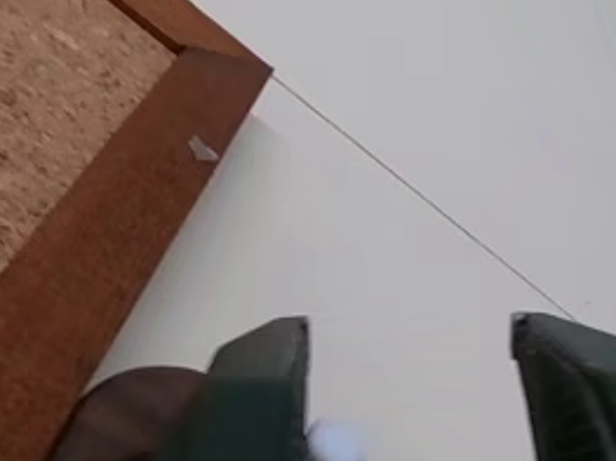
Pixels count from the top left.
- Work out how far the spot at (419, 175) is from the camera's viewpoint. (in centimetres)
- About 25.4 centimetres.
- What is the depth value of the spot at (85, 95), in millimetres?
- About 162 millimetres.
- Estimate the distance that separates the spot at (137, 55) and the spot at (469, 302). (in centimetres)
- About 10.3 centimetres.
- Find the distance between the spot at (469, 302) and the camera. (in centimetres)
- About 23.0 centimetres.
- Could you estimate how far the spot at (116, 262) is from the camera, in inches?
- About 5.5 inches.
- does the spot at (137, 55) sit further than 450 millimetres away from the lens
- No.
